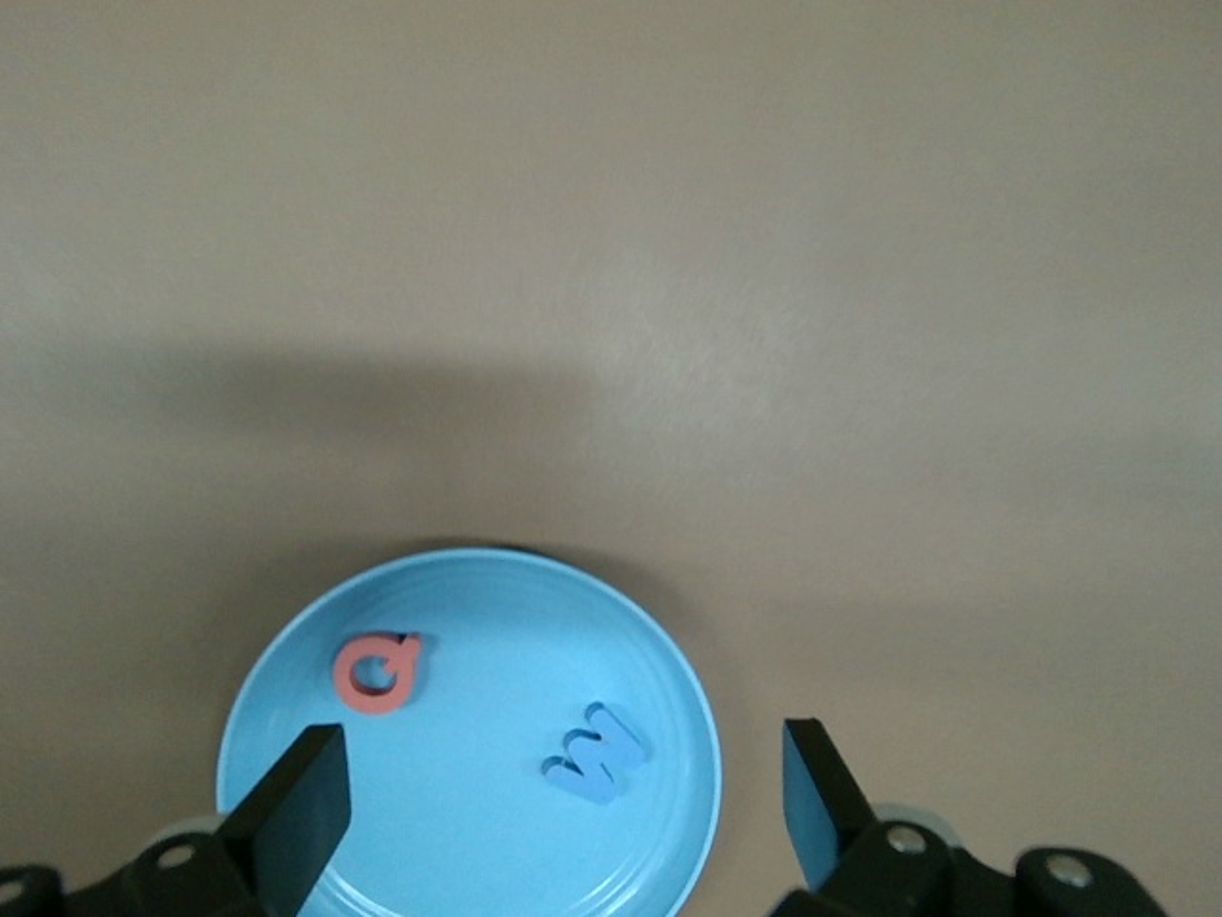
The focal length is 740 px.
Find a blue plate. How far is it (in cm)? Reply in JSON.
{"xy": [541, 782], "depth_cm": 31.1}
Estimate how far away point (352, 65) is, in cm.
28.1
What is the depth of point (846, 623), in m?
0.322
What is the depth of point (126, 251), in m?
0.280
